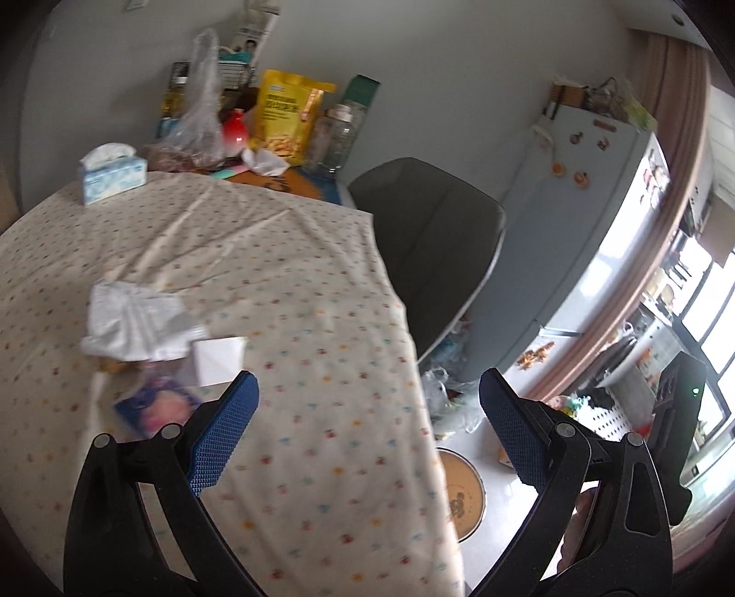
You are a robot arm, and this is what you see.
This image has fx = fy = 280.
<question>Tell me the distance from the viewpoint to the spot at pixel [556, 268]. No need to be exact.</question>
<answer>Roughly 86 cm from the viewpoint.</answer>
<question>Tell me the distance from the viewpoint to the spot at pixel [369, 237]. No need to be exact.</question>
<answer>Roughly 54 cm from the viewpoint.</answer>
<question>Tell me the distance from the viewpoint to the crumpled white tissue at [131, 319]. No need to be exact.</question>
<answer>Roughly 16 cm from the viewpoint.</answer>
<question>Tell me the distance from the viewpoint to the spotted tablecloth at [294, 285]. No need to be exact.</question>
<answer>Roughly 34 cm from the viewpoint.</answer>
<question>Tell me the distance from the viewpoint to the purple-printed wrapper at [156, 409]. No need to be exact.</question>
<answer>Roughly 14 cm from the viewpoint.</answer>
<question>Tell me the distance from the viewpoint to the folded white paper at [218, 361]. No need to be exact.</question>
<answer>Roughly 20 cm from the viewpoint.</answer>
